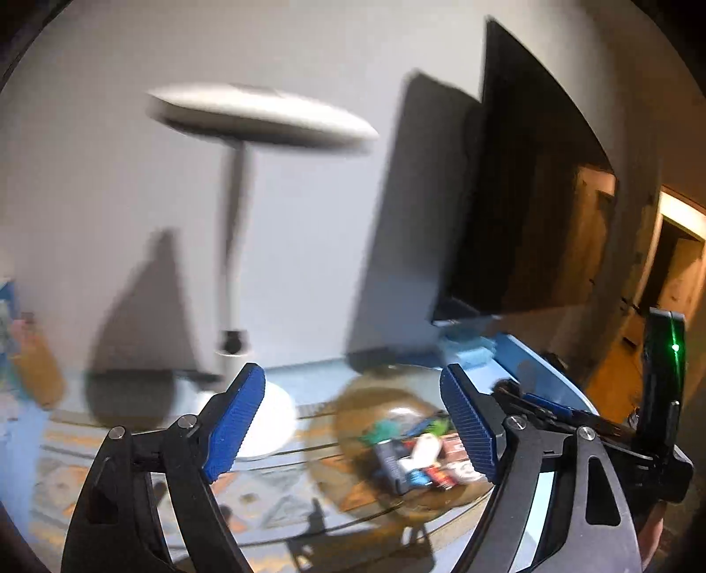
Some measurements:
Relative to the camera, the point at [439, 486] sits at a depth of 11.4 inches.
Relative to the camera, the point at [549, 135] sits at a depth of 13.5 inches.
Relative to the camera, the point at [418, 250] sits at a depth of 18.7 inches.
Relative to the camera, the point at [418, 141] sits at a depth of 14.8 inches.
